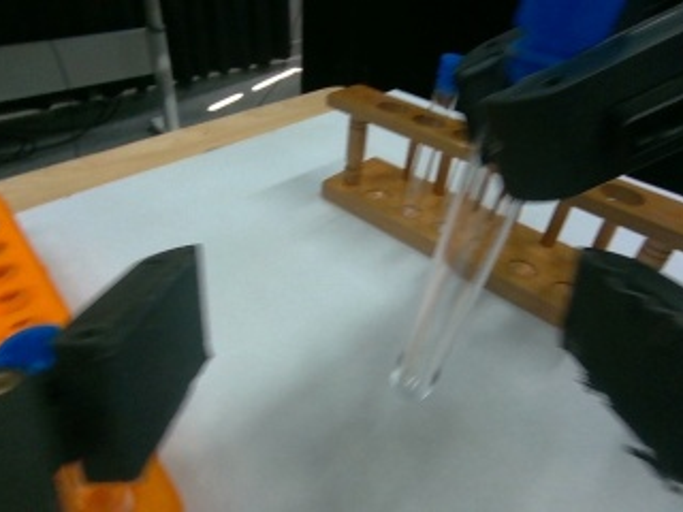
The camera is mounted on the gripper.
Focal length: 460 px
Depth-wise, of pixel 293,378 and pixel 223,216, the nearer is pixel 293,378.
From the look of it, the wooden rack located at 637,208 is 234 mm from the camera.
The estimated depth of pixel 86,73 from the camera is 1514 mm.
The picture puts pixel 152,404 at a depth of 74 mm.
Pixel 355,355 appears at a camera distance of 255 mm.
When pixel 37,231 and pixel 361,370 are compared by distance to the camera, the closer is pixel 361,370.
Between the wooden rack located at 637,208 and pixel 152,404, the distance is 246 mm.
